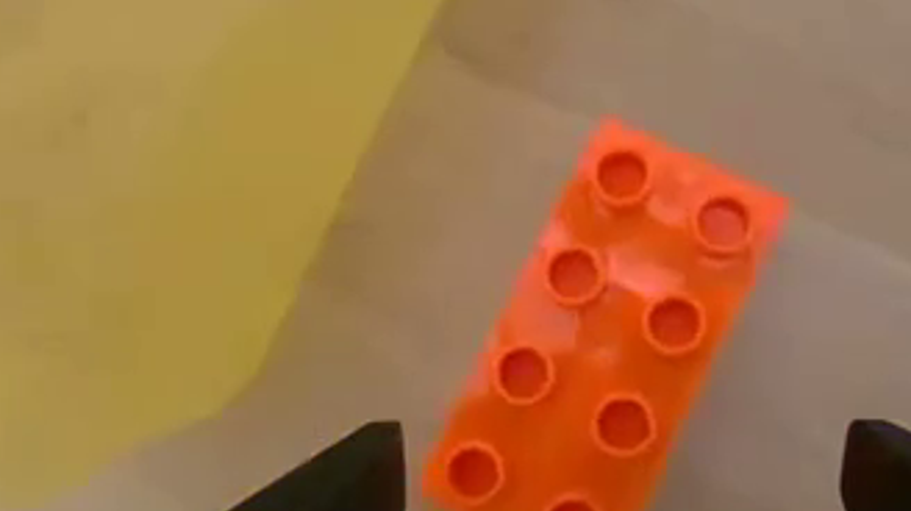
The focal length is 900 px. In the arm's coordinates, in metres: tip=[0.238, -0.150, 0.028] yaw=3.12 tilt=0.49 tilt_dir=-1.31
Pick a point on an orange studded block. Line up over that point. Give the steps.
Orange studded block: at (601, 348)
Going straight down, the gripper lands at: (630, 448)
Offset right in the picture ~ -0.003 m
Offset up in the picture ~ 0.014 m
Picture right, in the arm's axes = (cos(yaw), sin(yaw)) = (cos(3.12), sin(3.12)) = (-1.000, 0.022)
Picture up, in the arm's axes = (-sin(yaw), cos(yaw)) = (-0.022, -1.000)
Move = offset right * picture right + offset up * picture up = -0.003 * (-1.000, 0.022) + 0.014 * (-0.022, -1.000) = (0.003, -0.014) m
Target = tip + move = (0.238, -0.150) + (0.003, -0.014) = (0.241, -0.164) m
Distance to move = sqrt(0.003**2 + (-0.014)**2) = 0.014 m
Lined up before moving (within 0.02 m)? 0.014 < 0.02, so yes
